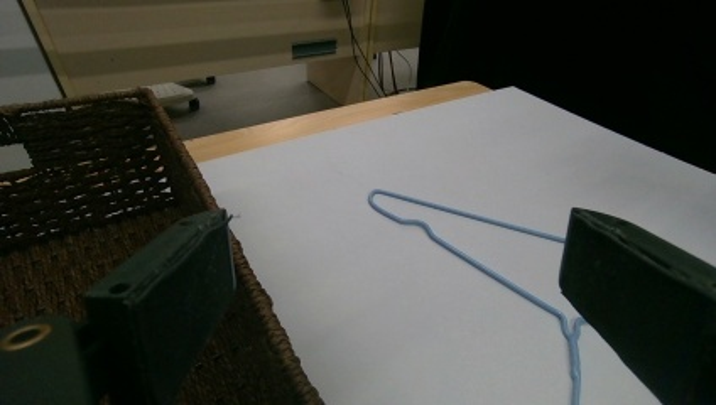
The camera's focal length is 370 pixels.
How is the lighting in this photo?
The lighting is fairly dim and soft, with the upper right corner almost black.
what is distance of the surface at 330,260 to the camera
Approximately 324mm.
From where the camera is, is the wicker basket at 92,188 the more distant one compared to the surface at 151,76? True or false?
False.
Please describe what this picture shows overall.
A light-blue coat hanger lies on a white surface on a table, with a dark brown woven basket to the left. Two dark gripper fingers reach in from the lower left and right. Behind the table are a pale panel, some cables and a dark area at the upper right.
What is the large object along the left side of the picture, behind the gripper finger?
A dark brown woven basket
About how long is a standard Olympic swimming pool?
A standard Olympic swimming pool is 50 metres long.
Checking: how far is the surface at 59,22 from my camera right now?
Depth: 1037mm.
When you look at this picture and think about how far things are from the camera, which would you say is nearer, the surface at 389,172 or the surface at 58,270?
The surface at 58,270.
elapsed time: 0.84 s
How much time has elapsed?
0.84 s
